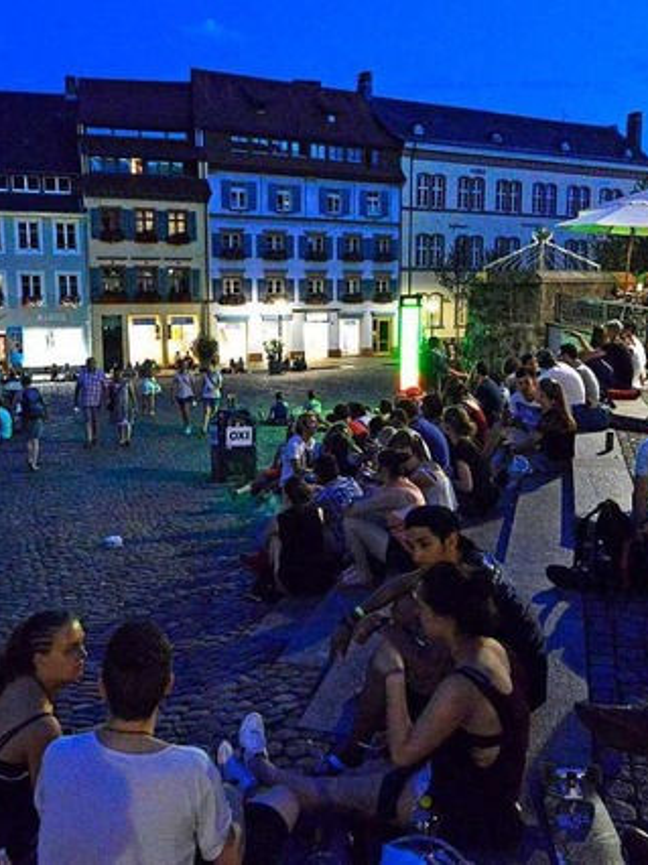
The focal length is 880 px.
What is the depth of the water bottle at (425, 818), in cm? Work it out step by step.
Edge pixels: (425, 794), (425, 835)
Physical size ≈ 14.8 cm
Apparent size = 835 - 794 = 41 px
Distance = focal length * physical size / apparent size = 880 * 14.8 / 41 = 317.7 cm
